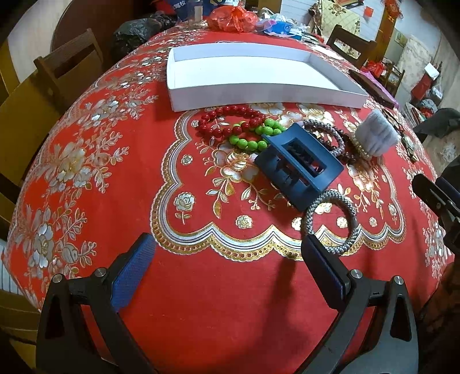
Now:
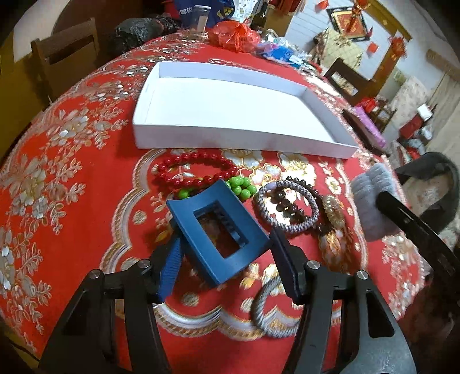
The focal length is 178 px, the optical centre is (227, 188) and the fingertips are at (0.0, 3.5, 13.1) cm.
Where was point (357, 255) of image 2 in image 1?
[385, 185]
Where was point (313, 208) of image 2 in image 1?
[338, 140]
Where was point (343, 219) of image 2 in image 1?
[366, 151]
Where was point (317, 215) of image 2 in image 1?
[343, 146]
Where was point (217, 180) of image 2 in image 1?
[253, 125]
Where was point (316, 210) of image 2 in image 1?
[341, 142]
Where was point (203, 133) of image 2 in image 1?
[230, 90]
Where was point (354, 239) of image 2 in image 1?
[379, 171]
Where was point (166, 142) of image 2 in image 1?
[198, 103]
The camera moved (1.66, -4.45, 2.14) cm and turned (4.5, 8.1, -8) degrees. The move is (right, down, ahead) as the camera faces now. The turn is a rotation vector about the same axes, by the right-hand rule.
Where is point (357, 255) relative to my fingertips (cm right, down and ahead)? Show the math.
In image 1: (385, 185)
Lens distortion: too large to triangulate
Depth: about 16.0 cm
Right of the camera: about 15.6 cm
Down from the camera: about 8.0 cm
From the fingertips = (right, down, depth) - fingertips = (15.6, 8.0, 16.0) - (0.0, 3.5, 13.1) = (15.6, 4.5, 2.9) cm
Between the fingers? no
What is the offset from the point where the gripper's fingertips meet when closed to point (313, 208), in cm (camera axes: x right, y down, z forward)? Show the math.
In image 1: (338, 140)
Lens distortion: too large to triangulate
Depth: about 16.1 cm
Right of the camera: about 8.5 cm
Down from the camera: about 1.9 cm
From the fingertips = (right, down, depth) - fingertips = (8.5, 1.9, 16.1) - (0.0, 3.5, 13.1) = (8.5, -1.6, 3.0) cm
Between the fingers? no
